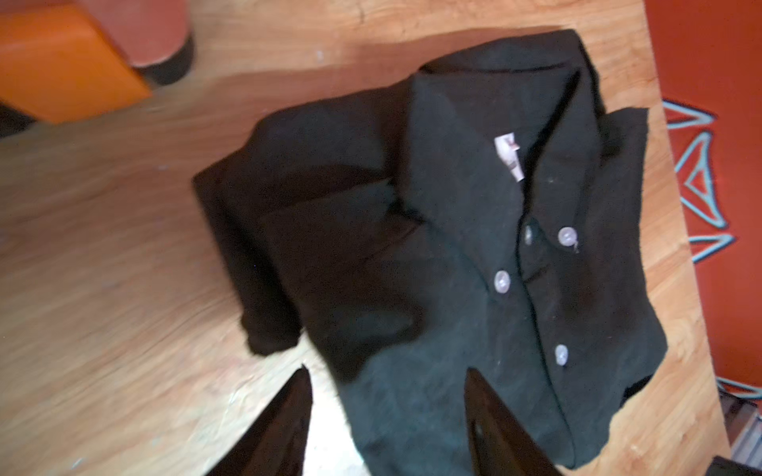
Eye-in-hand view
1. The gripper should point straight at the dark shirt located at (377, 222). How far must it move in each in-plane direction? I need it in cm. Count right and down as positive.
(-0.3, -4.2)
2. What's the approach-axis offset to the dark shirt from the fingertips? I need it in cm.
3.7
